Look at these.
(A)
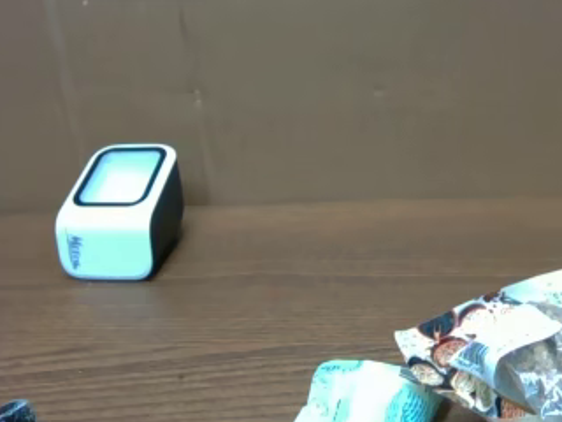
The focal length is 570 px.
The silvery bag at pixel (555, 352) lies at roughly 241 mm from the camera.
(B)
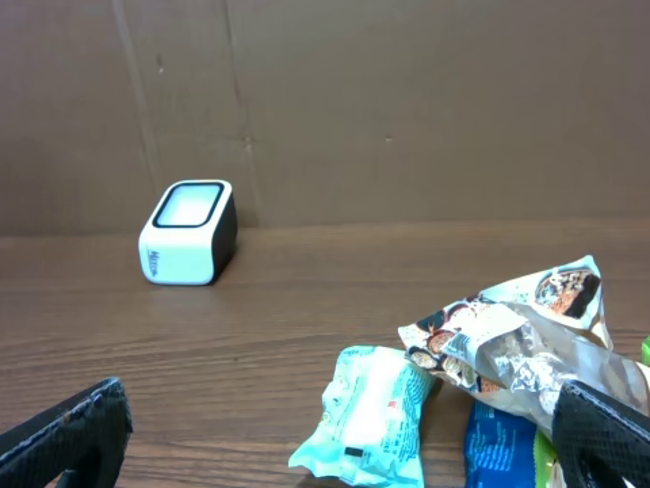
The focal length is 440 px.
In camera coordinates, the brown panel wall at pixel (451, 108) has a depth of 557 mm.
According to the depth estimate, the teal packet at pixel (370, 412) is 272 mm from the camera.
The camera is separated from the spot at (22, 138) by 634 mm.
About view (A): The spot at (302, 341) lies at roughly 408 mm from the camera.
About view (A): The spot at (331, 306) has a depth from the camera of 444 mm.
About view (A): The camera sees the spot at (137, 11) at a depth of 583 mm.
